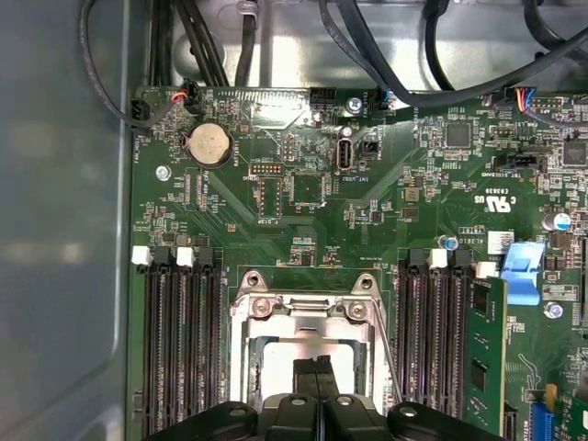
What is the distance between the camera and pixel (x=532, y=296) (mm)? Reply in plain English.

Looks like 171 millimetres.

What is the distance between the camera and the cpu cover near (x=309, y=317) (mm)? Reply in plain English.

Looks like 174 millimetres.

What is the distance between the camera and pixel (x=480, y=177) (mm)? Reply in plain English.

Looks like 179 millimetres.

What is the distance between the camera and pixel (x=261, y=35) (mm)? Reply in plain English.

Looks like 197 millimetres.

What is the distance between the camera and pixel (x=261, y=130) (mm)? Reply in plain English.

Looks like 181 millimetres.

What is the distance between the camera and pixel (x=73, y=346) (mm)? Reply in plain English.

Looks like 142 millimetres.

Give me the range from the camera to pixel (x=43, y=33). Answer in mm. Reply in plain English.

Close to 122 millimetres.

